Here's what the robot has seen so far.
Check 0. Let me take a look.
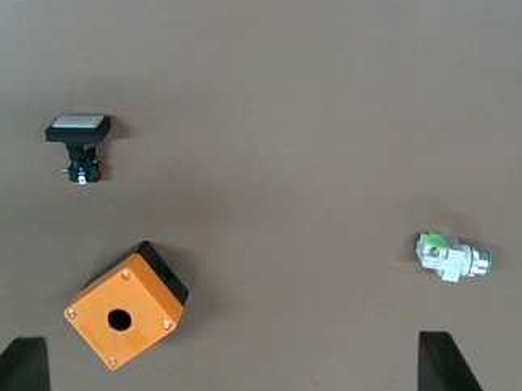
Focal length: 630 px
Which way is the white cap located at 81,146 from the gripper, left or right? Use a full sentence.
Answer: To grasp the white cap located at 81,146, the jaws have to slide left.
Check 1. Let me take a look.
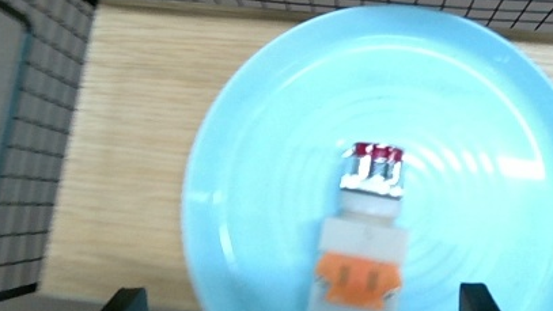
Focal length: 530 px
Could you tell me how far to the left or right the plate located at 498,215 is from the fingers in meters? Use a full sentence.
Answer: Measured left/right from the fingertips, the plate located at 498,215 sits 0.084 meters right.
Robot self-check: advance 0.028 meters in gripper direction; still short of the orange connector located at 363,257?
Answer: yes
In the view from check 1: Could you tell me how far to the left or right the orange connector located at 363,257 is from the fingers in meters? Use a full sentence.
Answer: Centering the tool tip on the orange connector located at 363,257 calls for a sideways translation of 0.020 meters right.
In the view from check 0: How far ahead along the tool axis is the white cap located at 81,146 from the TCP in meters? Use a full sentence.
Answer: The white cap located at 81,146 lies ahead of the gripper tips, along the gripper axis, by 0.397 meters.
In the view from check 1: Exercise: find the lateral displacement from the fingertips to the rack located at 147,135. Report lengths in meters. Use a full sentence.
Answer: Compared with the fingertips, the rack located at 147,135 sits off to the side by 0.086 meters left.
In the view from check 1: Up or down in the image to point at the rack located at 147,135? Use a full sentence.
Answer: For pointing at the rack located at 147,135, the required shift in the wrist image is up.
